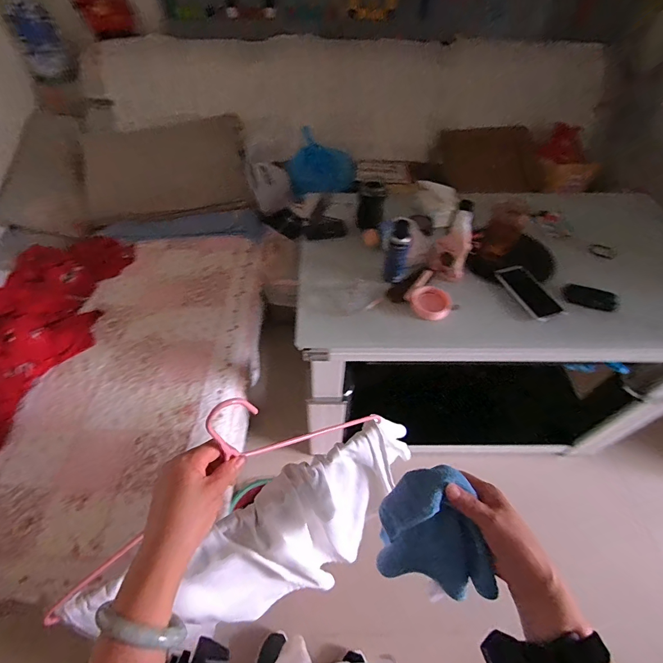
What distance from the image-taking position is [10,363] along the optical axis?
1034mm

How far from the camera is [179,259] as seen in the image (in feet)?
4.577

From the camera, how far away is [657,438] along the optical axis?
1472 mm

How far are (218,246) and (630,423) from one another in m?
1.520

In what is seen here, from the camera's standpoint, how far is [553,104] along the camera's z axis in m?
1.173

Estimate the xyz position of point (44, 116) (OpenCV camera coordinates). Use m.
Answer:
(-1.244, -0.931, 1.518)

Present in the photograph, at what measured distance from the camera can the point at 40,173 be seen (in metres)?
1.474

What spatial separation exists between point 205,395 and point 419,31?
149.5 cm

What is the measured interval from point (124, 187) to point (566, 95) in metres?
1.610

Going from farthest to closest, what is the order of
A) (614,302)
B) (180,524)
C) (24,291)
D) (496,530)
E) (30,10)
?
(30,10), (24,291), (614,302), (496,530), (180,524)

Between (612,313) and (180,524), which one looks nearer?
(180,524)

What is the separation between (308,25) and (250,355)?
140.0 centimetres

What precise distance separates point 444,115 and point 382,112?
0.872 feet

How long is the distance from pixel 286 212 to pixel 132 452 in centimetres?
101.5

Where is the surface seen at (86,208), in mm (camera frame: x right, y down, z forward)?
(-997, -500, 1444)

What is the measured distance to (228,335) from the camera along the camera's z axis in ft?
3.805

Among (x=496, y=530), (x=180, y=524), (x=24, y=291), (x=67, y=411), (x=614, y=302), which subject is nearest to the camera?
(x=180, y=524)

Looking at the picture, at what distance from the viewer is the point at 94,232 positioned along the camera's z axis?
4.659 ft

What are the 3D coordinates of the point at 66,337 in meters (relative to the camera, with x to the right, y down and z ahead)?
(-0.829, 0.019, 1.121)

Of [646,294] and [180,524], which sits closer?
[180,524]

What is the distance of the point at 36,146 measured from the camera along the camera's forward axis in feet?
4.975

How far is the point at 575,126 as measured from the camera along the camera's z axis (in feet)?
3.951

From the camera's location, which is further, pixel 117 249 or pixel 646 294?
pixel 117 249
